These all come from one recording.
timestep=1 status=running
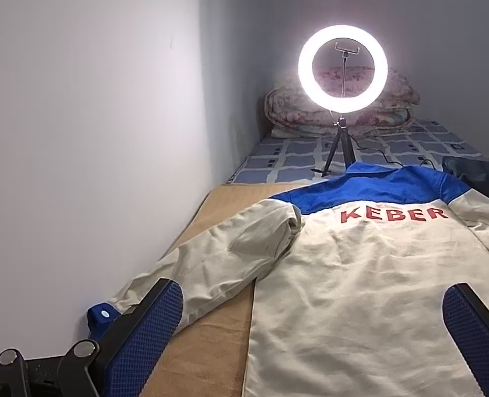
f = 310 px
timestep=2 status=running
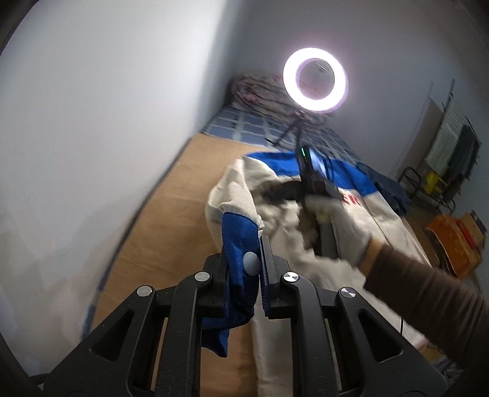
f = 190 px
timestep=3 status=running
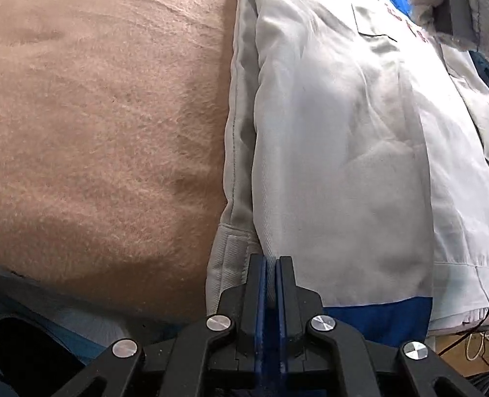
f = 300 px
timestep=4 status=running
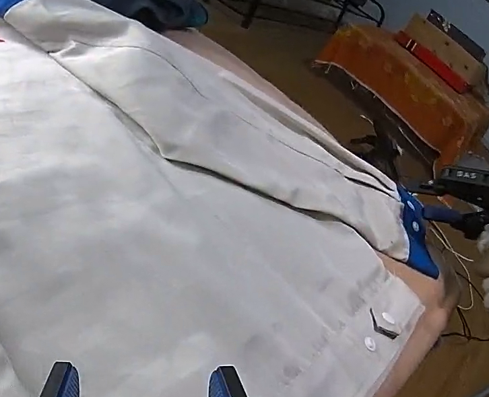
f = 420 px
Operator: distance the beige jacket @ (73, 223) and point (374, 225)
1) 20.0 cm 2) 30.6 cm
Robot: 2) 30.6 cm
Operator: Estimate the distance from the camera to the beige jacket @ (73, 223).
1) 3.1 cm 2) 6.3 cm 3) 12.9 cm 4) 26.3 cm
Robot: 4) 26.3 cm
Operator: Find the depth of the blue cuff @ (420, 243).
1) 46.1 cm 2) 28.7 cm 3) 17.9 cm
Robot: 1) 46.1 cm
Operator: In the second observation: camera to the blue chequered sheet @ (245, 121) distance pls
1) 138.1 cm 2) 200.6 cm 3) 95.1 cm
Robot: 3) 95.1 cm
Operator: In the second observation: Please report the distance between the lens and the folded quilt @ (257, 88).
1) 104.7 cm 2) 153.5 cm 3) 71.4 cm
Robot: 1) 104.7 cm
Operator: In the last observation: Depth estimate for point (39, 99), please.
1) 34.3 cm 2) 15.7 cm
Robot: 1) 34.3 cm
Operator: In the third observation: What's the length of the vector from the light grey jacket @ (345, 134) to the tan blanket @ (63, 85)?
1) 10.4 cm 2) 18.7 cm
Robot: 2) 18.7 cm
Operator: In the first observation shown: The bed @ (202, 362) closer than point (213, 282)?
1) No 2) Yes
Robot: 2) Yes
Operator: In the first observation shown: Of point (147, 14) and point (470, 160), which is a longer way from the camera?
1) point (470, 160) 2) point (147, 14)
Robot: 1) point (470, 160)
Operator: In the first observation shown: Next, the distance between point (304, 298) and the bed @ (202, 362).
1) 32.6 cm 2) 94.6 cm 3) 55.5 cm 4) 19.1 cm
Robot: 4) 19.1 cm
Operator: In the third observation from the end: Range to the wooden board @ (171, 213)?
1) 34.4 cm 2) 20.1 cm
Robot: 1) 34.4 cm
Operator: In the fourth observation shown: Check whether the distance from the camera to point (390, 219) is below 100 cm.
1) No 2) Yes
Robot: 2) Yes
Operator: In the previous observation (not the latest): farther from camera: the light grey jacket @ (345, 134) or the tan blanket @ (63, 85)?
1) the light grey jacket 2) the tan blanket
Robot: 1) the light grey jacket
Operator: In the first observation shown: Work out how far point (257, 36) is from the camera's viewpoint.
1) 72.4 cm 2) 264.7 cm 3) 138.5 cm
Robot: 3) 138.5 cm
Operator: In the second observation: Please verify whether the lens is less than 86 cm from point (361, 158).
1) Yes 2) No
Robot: 2) No
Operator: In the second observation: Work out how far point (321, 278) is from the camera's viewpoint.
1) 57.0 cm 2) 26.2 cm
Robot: 2) 26.2 cm
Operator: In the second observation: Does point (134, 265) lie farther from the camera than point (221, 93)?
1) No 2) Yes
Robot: 1) No
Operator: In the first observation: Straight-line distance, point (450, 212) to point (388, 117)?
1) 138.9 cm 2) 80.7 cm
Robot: 2) 80.7 cm
